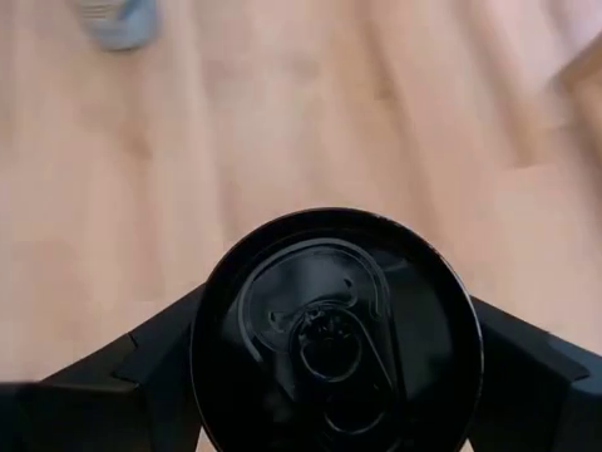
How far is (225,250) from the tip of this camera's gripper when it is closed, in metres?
0.170

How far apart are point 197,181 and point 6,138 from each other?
14.6 cm

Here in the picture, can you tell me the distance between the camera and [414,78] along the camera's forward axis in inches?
12.13

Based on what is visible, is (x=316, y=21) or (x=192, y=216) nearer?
(x=192, y=216)

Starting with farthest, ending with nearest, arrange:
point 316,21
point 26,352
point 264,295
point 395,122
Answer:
point 316,21 → point 395,122 → point 26,352 → point 264,295

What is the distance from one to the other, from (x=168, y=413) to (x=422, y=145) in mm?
264

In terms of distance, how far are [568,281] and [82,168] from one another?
33.8 centimetres

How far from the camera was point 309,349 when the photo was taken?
76 mm

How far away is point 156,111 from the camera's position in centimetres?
29.8

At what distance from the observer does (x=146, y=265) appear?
0.266 metres

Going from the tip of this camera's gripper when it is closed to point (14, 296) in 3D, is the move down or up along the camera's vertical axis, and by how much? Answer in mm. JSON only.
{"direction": "down", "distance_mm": 27}

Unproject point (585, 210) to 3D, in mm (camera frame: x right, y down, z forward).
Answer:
(193, -11, 281)

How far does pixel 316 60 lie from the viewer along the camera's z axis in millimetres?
311

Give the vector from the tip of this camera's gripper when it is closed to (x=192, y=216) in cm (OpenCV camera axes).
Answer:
(-8.1, -2.6, 16.6)

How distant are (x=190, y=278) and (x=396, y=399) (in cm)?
21.0

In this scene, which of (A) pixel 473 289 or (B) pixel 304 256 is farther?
(A) pixel 473 289

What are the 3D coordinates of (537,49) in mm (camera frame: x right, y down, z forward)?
(181, -135, 317)

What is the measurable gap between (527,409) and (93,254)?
10.48 inches

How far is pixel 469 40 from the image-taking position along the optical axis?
31.9 cm

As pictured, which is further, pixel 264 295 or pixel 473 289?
pixel 473 289

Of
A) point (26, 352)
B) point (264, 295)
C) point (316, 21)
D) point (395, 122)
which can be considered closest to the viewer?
point (264, 295)

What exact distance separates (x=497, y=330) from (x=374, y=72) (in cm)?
26.9

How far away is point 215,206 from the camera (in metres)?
0.278

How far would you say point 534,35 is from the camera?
0.321 metres

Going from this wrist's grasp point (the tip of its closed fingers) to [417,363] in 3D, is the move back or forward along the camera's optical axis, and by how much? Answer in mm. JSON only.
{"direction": "back", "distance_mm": 32}

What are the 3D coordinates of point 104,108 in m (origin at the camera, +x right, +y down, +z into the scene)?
(-0.145, -0.087, 0.298)

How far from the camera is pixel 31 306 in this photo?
0.257m
